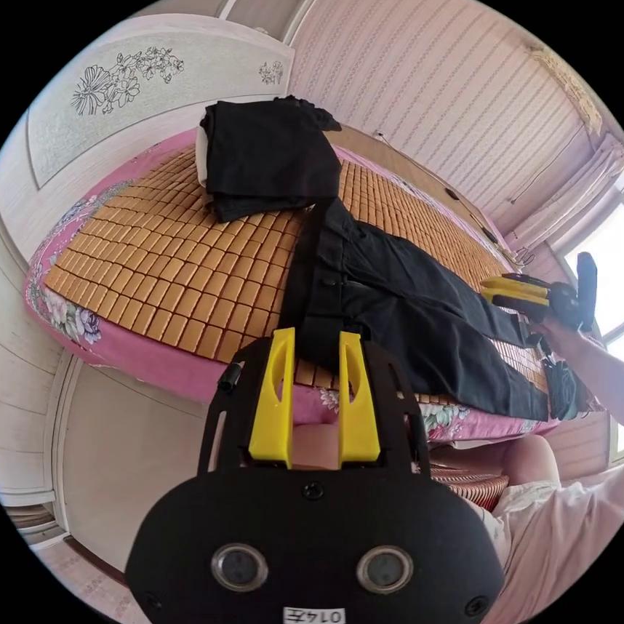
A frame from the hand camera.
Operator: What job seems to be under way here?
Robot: Someone appears to be folding clothes on a bed using hand-held grippers.
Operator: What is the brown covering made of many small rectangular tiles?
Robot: It is a bamboo-style sleeping mat laid over the bed.
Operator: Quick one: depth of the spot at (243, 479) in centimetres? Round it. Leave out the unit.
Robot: 4
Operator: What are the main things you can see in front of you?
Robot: Bed, tiled mat, black trousers, folded dark clothes, grippers, a person's arm
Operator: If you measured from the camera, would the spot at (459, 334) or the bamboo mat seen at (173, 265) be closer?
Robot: bamboo mat seen at (173, 265)
